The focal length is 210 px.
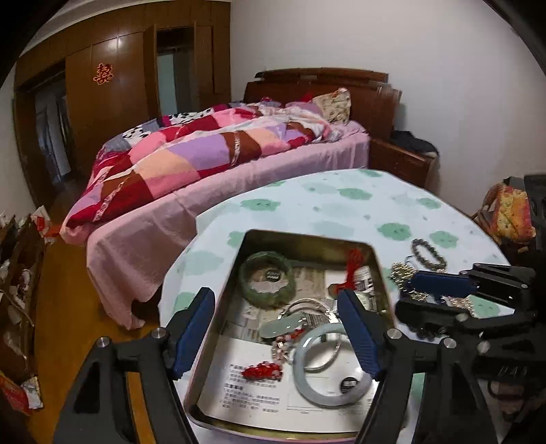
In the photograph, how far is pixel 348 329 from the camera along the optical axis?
96 millimetres

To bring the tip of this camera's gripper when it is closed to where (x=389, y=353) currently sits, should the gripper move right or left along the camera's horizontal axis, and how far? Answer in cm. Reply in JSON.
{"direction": "right", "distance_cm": 4.5}

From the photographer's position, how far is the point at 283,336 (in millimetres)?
167

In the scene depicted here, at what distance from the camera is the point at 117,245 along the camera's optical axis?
57.9 centimetres

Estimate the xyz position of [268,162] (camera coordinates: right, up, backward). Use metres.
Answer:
(-0.031, 0.349, -0.965)

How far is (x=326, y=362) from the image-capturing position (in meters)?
0.158

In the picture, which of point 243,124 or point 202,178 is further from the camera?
point 243,124

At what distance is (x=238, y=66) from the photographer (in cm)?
251.1

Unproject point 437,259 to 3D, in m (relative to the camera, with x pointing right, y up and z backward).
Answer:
(0.256, -0.037, -0.256)

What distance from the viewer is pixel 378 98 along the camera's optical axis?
1.318m

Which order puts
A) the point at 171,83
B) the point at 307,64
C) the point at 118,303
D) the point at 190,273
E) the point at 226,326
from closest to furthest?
the point at 226,326, the point at 190,273, the point at 118,303, the point at 307,64, the point at 171,83

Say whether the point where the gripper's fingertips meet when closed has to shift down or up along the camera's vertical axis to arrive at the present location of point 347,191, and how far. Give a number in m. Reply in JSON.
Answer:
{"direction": "up", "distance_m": 0.124}

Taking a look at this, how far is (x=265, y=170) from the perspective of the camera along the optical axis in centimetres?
93.5

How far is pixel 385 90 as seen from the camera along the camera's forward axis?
1.269 meters

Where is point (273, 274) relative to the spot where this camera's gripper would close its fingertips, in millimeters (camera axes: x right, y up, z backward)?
(-1, -10, -110)

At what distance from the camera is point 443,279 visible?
12.5 cm

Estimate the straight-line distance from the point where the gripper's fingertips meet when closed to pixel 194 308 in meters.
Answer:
0.055

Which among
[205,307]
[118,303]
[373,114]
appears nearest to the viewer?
[205,307]

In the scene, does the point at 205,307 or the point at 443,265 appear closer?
the point at 205,307

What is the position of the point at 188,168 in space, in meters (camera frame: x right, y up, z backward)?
(-0.340, 0.265, -0.748)

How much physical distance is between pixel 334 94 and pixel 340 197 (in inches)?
65.98

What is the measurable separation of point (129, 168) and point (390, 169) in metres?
1.713

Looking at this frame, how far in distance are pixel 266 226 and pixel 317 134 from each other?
1.145 metres

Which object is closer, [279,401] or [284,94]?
[279,401]

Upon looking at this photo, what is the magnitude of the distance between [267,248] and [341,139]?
54.60 inches

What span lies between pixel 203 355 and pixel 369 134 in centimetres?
188.0

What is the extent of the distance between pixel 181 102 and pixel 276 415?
4.062 m
